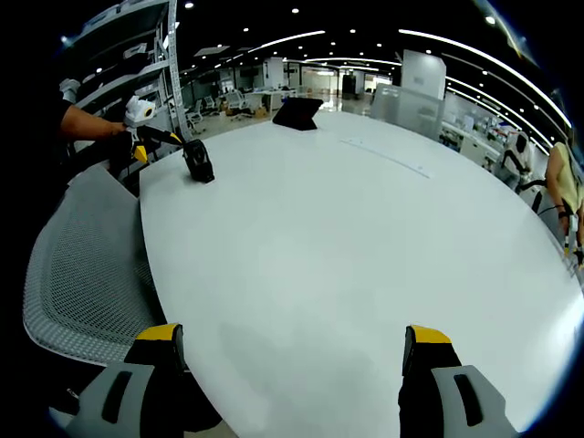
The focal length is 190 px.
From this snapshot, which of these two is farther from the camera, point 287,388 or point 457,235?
point 457,235

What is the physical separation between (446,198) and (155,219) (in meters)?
0.604

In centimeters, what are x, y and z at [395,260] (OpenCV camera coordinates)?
(13.0, 3.7, 22.4)

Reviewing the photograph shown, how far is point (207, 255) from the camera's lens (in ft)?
0.780

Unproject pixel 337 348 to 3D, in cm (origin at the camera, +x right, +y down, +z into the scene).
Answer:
(4.0, 10.9, 15.5)

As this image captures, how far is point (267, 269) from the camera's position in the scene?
221mm

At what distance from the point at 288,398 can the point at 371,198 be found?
0.315 metres

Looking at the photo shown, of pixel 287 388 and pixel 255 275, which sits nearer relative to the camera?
pixel 287 388

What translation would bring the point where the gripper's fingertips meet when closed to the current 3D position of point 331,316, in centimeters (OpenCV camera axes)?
(3.3, 2.3, 5.4)

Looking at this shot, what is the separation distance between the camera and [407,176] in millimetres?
380

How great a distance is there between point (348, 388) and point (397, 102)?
55.53 inches

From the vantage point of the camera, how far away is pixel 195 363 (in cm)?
13.7

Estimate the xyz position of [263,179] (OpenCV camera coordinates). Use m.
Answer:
(-0.063, -0.103, 0.368)

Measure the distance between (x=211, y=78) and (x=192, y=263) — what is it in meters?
6.205

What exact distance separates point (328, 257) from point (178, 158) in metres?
0.607

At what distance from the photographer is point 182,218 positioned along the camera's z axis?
29.8cm

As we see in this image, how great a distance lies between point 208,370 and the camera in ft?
0.442

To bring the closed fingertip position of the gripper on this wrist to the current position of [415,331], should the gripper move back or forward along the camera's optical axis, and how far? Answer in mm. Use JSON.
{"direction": "back", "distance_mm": 38}

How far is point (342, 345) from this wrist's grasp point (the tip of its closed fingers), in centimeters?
6.9

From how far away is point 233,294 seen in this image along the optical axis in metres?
0.199

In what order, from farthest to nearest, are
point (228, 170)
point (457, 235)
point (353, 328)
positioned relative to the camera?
1. point (228, 170)
2. point (457, 235)
3. point (353, 328)

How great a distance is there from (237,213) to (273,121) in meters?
0.637

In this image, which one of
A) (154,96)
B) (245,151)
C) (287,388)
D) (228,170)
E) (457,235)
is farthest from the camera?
(154,96)

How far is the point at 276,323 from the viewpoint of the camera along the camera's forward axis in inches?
6.91

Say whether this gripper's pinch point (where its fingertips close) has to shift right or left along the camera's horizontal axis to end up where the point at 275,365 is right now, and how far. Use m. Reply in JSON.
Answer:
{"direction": "left", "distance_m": 0.022}

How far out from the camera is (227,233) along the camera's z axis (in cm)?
26.7

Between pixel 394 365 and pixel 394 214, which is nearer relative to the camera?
pixel 394 365
